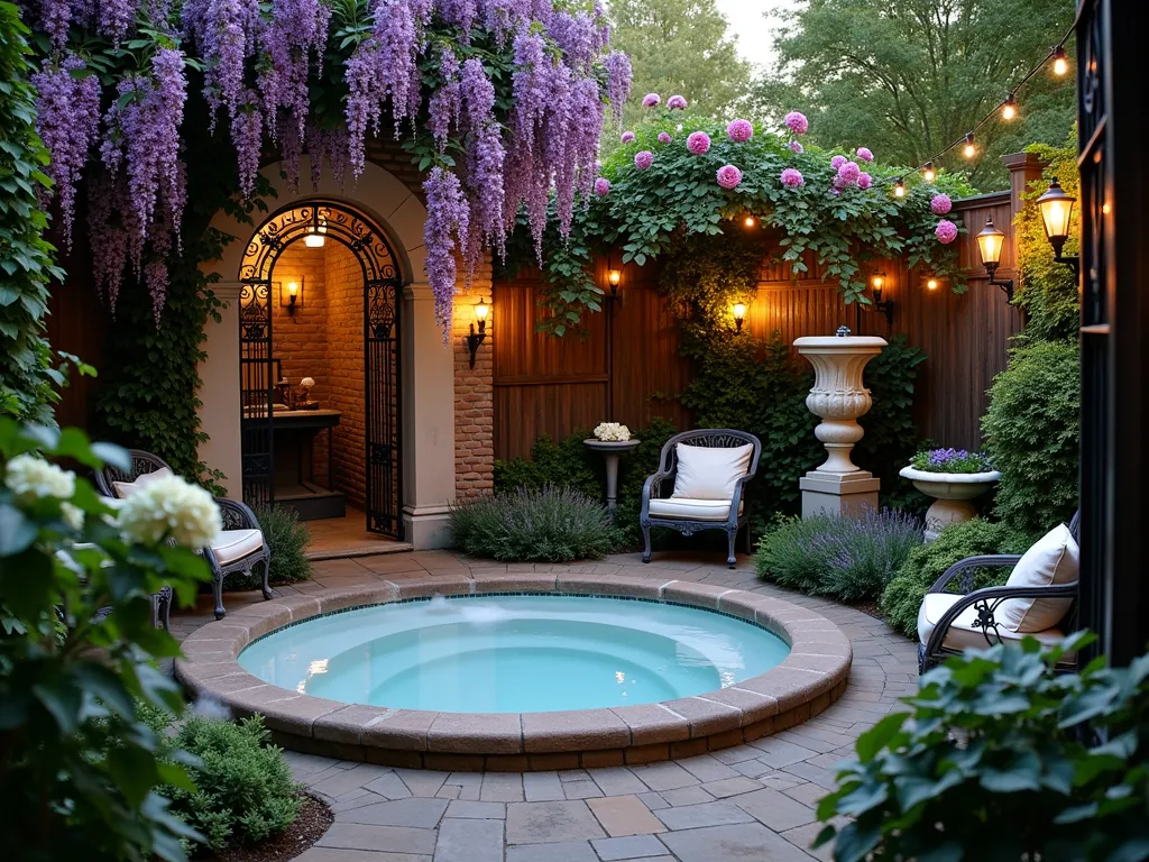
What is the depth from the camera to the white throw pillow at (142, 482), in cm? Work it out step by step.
Edge pixels: (117, 494), (173, 472)
True span across the line of sight ≈ 36.9 cm
Span in pixels = √((173 − 117)² + (494 − 472)²) = 60 px
Focal length ≈ 1100 px
Distance = focal length × true span ÷ span in pixels = 1100 × 36.9 ÷ 60 = 676.5 cm
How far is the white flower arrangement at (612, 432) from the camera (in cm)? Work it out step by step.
Edge pixels: (593, 432), (630, 432)
True span across the line of sight ≈ 30.9 cm
Span in pixels = 630 − 593 = 37 px
Distance = focal length × true span ÷ span in pixels = 1100 × 30.9 ÷ 37 = 918.6 cm
